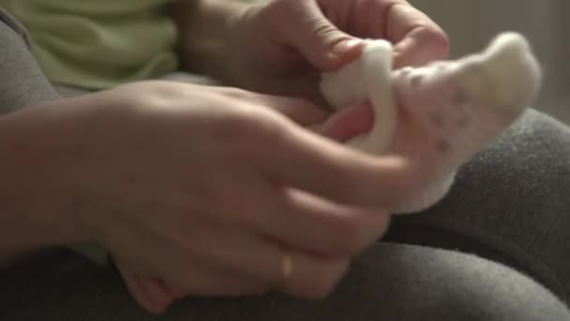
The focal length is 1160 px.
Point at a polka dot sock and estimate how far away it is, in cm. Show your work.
Location: (435, 108)
Edge pixels: (330, 125), (540, 82)
Apparent span = √((540 - 330)² + (125 - 82)²) = 214 px
Physical span ≈ 9.0 cm
Depth = focal length · physical span / apparent span = 1160 · 9.0 / 214 = 48.8 cm
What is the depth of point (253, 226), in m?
0.45
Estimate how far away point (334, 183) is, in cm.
43.9
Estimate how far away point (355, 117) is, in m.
0.52
